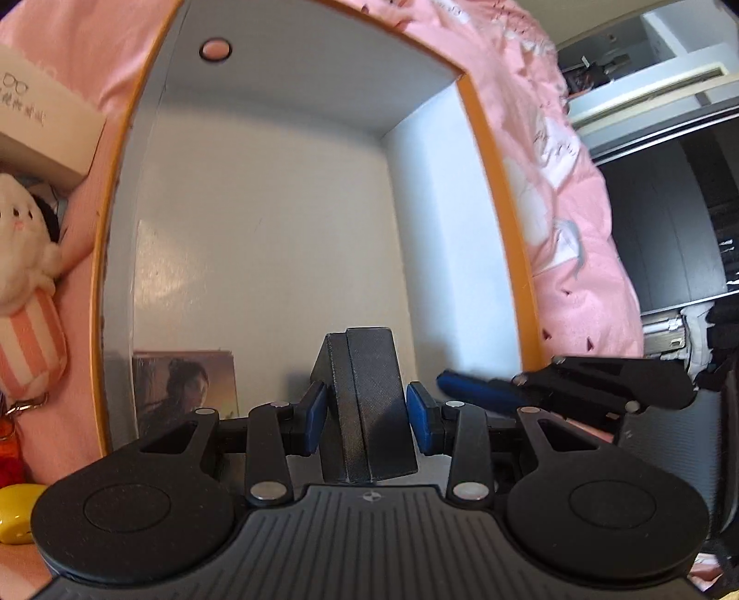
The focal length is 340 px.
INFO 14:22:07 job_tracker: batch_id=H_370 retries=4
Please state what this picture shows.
The picture shows a black gripper holding a small dark box above a large open box that contains a printed picture.
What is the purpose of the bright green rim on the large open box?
The rim of the large open box is orange, not green.
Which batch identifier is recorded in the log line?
The recorded batch identifier is H_370.
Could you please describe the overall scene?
A large open box with a pale interior rests on pink patterned fabric, and a black gripper with blue pads holds a dark object over it. A plush toy and a beige box lie to the left, while a dark panel with a pale frame is visible to the right.
Report the depth value at the orange cardboard box at x=490, y=153. Measure in cm.
Looks like 22 centimetres.
